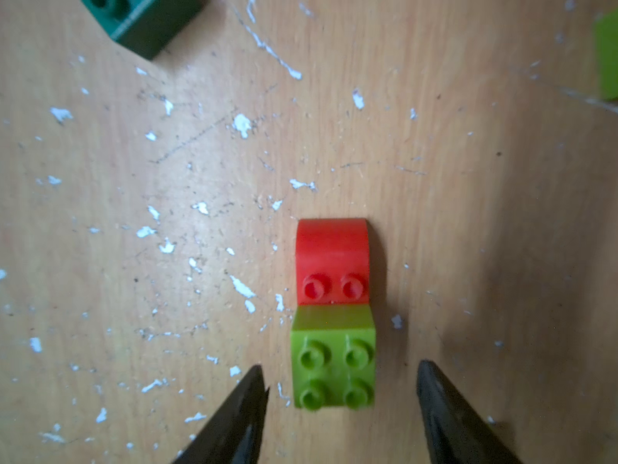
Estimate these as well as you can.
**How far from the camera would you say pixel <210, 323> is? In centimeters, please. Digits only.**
14.1

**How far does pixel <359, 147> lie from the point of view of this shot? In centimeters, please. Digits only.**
11.5

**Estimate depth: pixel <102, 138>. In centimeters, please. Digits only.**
12.6

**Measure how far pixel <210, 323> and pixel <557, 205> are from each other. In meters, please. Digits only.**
0.180

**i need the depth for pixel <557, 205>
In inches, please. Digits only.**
4.4

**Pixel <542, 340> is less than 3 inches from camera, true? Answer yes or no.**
No

